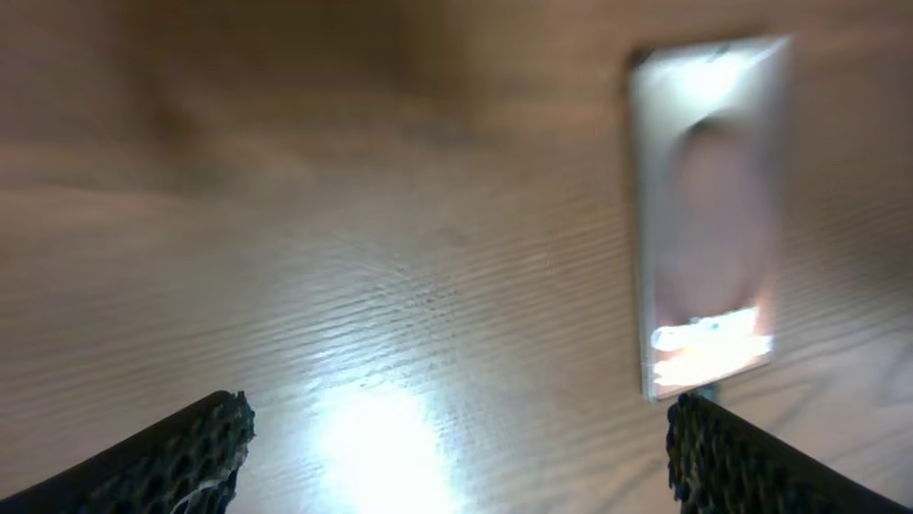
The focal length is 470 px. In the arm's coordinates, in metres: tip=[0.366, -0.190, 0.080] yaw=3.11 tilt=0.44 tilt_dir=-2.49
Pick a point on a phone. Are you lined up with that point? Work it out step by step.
Phone: pixel (708, 86)
Where the gripper would land: (378, 304)
Error right in the picture ≈ 0.148 m
Error up in the picture ≈ 0.089 m
Picture right, in the arm's axes = (cos(yaw), sin(yaw)) = (cos(3.11), sin(3.11)) = (-1.000, 0.032)
Picture up, in the arm's axes = (-sin(yaw), cos(yaw)) = (-0.032, -1.000)
Move = error right × picture right + error up × picture up = 0.148 × (-1.000, 0.032) + 0.089 × (-0.032, -1.000) = (-0.151, -0.084) m
New position = tip + move = (0.366, -0.190) + (-0.151, -0.084) = (0.215, -0.274) m
Length of the move = √((-0.151)² + (-0.084)²) = 0.173 m
Lined up (within 0.02 m)? 0.173 ≥ 0.02, so no
